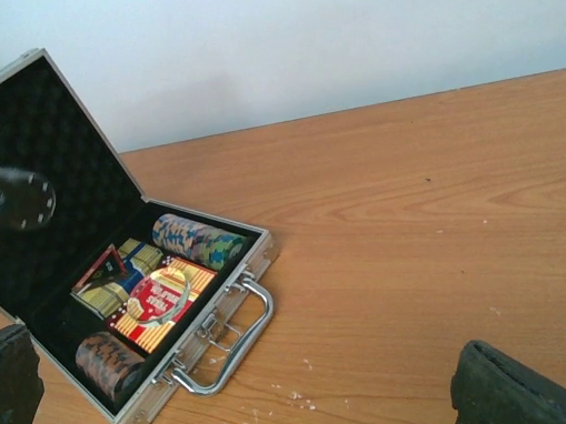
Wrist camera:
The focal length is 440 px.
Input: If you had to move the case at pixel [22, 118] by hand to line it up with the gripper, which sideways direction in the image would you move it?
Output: right
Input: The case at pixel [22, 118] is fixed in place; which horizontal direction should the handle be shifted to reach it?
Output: left
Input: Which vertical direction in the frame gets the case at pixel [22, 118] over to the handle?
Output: down
